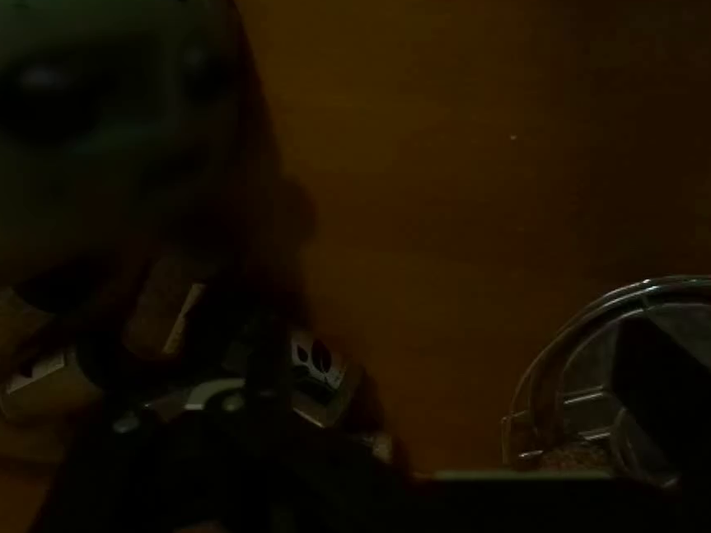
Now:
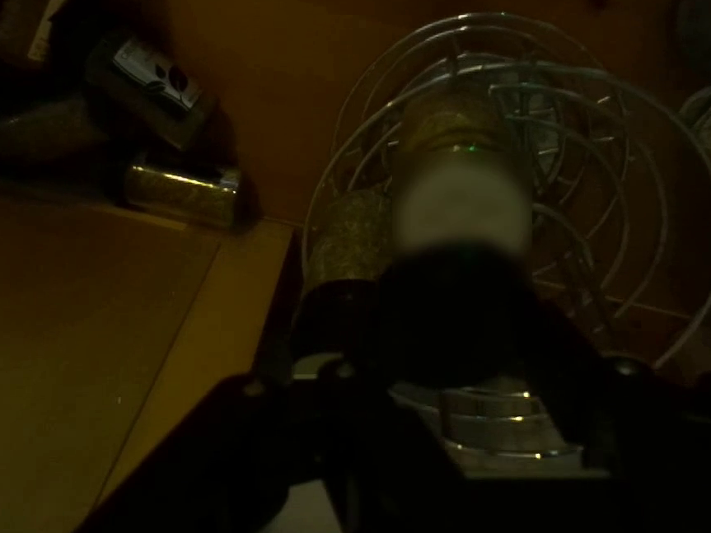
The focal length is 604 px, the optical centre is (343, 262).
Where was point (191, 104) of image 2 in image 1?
[337, 384]
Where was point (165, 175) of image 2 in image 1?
hidden
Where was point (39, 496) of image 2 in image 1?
out of view
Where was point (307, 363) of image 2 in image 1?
moved
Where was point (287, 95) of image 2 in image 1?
[438, 352]
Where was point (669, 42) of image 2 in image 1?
out of view
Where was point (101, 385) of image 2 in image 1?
out of view
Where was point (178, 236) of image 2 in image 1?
hidden
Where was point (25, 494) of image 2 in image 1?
out of view
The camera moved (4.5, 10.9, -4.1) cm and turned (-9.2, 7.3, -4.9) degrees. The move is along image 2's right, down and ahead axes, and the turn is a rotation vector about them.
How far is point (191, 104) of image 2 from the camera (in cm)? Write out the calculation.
Same point in image 1: (337, 384)
Lens distortion: small
Without the rotation = (337, 384) rotated by (9.2, -7.3, 4.9) degrees = (254, 282)
Parallax in y = 282 - 104 = 178 px
Pixels from centre = 282 - 262 = 20 px
Depth = (focal length × move down - pixels from centre × move ahead) / parallax = (604 × 10.9 - 20 × (-4.1)) / 178 = (6583.6 - (-82)) / 178 = 6665.6 / 178 = 37.4 cm
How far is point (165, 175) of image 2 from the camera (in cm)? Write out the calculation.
Same point in image 1: hidden, so can't triangulate
Depth ≈ 40.8 cm
